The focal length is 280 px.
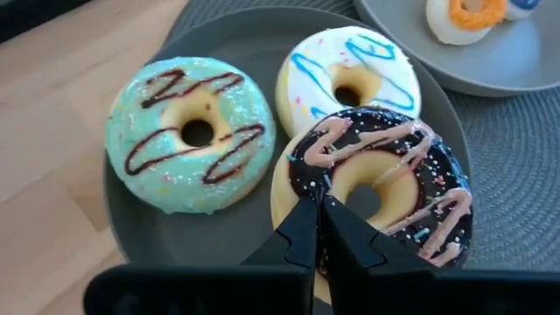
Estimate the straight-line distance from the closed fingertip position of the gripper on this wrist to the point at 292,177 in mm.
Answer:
14

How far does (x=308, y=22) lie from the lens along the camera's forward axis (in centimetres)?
18.5

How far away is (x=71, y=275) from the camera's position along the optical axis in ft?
0.448

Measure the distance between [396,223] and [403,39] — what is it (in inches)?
6.41

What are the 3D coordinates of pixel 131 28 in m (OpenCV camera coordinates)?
(-0.101, -0.089, 0.188)

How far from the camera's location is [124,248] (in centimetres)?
12.2

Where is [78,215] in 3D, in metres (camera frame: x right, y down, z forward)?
(-0.106, 0.029, 0.146)

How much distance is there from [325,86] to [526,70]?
0.593 ft

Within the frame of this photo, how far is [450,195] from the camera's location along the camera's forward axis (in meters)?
0.109

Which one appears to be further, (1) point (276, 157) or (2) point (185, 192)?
(1) point (276, 157)

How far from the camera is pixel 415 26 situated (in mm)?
220

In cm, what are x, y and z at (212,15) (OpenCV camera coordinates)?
(-5.0, -10.3, 20.0)

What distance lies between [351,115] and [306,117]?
34mm

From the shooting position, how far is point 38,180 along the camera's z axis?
14.9cm

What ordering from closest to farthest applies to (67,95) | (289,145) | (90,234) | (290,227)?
(290,227)
(289,145)
(90,234)
(67,95)

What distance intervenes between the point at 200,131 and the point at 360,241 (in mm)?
109

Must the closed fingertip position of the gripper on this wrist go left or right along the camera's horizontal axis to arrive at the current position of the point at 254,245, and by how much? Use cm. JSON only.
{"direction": "left", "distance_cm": 2.5}

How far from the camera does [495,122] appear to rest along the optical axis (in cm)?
20.3

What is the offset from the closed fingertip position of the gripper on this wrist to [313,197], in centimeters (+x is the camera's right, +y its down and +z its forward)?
(0.1, -0.6, -0.6)

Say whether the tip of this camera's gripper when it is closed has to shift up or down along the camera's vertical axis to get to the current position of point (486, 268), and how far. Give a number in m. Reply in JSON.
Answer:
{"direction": "down", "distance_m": 0.044}

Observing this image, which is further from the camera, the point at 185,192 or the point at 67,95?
the point at 67,95

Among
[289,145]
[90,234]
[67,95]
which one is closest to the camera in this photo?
[289,145]

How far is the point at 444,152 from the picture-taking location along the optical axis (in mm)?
115

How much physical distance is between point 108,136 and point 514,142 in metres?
0.253

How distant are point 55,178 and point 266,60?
5.44 inches

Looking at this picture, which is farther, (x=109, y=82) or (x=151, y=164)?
(x=109, y=82)

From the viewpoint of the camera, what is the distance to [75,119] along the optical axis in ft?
0.533
